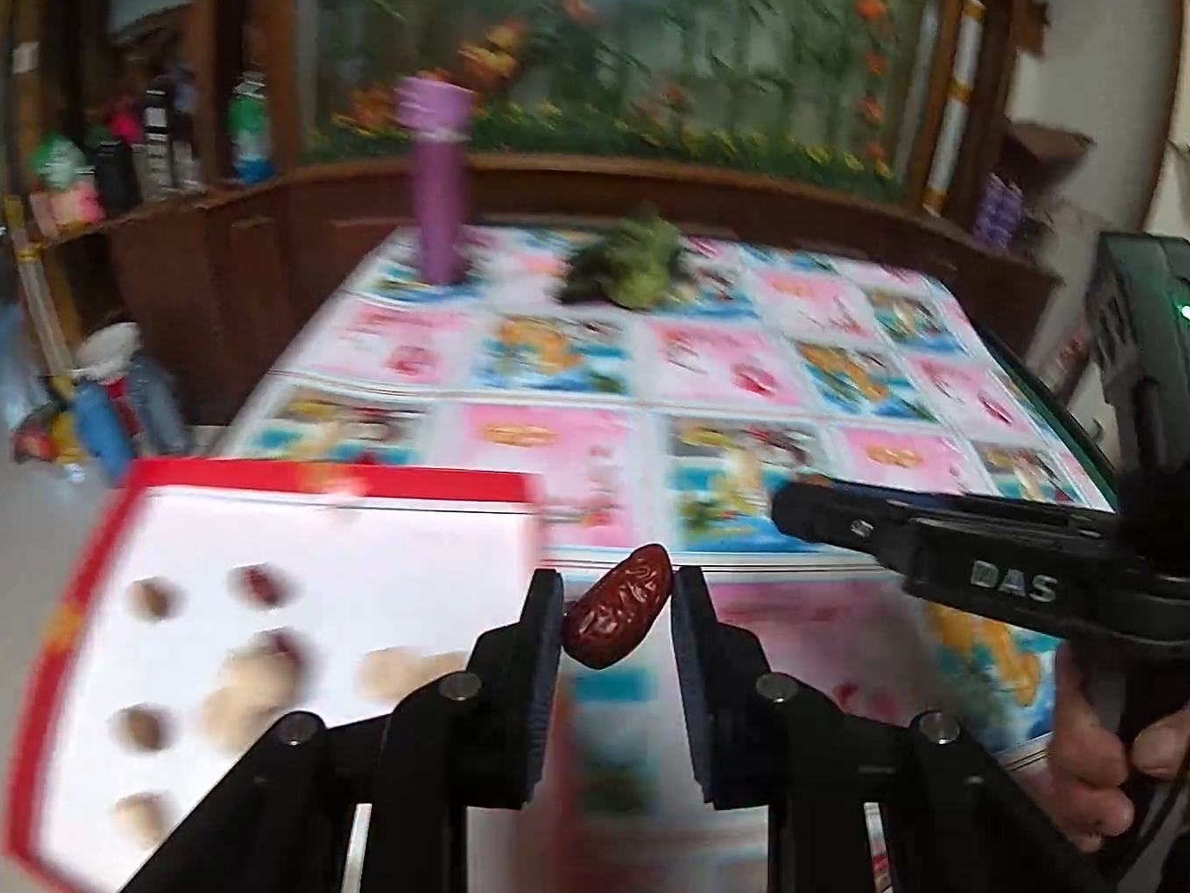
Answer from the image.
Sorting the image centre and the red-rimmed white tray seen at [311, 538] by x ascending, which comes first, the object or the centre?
The object.
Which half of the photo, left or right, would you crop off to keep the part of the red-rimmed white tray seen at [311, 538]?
Right.
